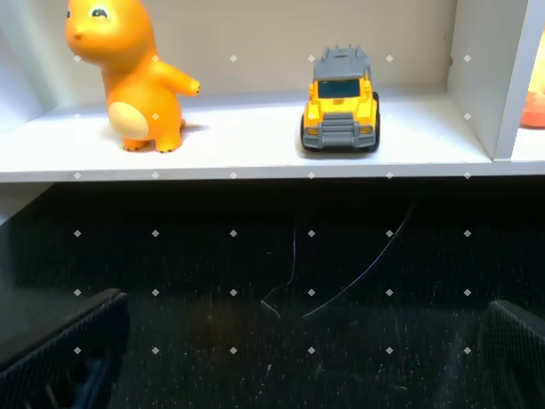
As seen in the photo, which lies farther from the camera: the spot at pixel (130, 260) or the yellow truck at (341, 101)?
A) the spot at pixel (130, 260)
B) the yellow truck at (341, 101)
A) the spot at pixel (130, 260)
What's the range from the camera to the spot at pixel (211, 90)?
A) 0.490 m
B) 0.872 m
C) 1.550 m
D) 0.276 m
A) 0.490 m
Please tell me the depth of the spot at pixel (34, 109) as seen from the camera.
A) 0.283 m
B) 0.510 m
B) 0.510 m
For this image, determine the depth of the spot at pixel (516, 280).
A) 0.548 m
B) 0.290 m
B) 0.290 m
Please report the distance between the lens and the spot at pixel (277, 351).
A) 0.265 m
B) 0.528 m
A) 0.265 m
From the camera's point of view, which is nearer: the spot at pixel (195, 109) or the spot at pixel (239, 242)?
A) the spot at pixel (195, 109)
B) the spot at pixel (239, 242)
B) the spot at pixel (239, 242)
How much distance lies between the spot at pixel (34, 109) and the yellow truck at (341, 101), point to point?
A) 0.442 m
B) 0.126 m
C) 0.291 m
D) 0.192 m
A) 0.442 m
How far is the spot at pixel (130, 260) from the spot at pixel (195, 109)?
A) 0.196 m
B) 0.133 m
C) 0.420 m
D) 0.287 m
A) 0.196 m
